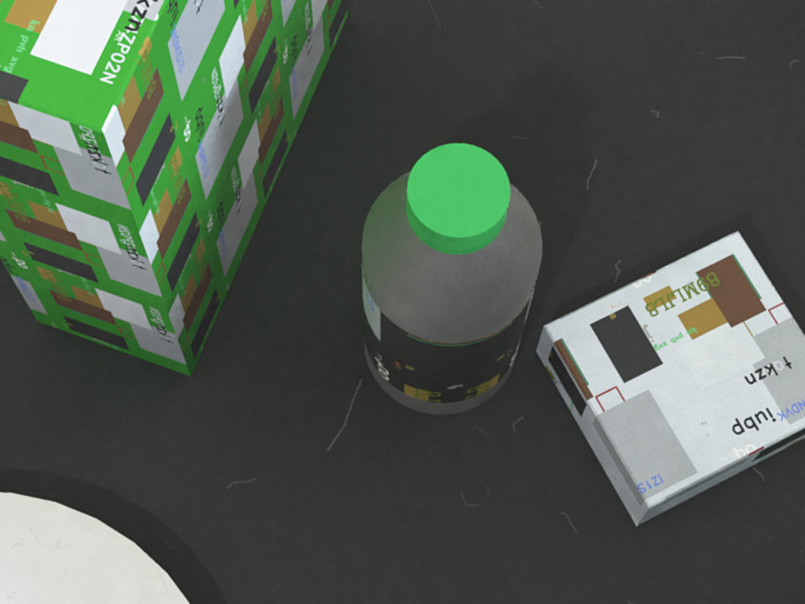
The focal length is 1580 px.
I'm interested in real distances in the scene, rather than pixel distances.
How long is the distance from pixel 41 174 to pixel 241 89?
0.305 feet

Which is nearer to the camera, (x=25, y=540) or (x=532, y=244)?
(x=532, y=244)

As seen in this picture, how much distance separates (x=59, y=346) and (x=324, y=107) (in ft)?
0.451

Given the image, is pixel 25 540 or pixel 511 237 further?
pixel 25 540

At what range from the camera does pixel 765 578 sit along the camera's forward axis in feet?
1.819

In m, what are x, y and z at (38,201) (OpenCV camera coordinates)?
(-0.106, -0.029, 0.457)

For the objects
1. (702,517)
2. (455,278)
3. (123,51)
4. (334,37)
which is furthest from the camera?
(334,37)

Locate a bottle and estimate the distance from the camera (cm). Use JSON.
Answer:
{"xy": [448, 280], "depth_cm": 47.4}

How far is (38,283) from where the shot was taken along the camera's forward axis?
536mm

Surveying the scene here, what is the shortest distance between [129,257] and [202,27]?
76 mm

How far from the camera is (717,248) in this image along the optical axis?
1.858ft

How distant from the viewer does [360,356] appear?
58.1cm

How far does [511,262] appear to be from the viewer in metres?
0.480

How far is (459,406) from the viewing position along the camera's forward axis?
56.6cm

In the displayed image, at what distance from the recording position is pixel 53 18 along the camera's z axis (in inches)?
15.82

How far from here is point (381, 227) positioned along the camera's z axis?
1.596 feet

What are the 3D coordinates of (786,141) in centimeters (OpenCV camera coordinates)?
(15.0, -6.3, 61.5)

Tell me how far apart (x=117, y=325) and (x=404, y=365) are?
0.102 m
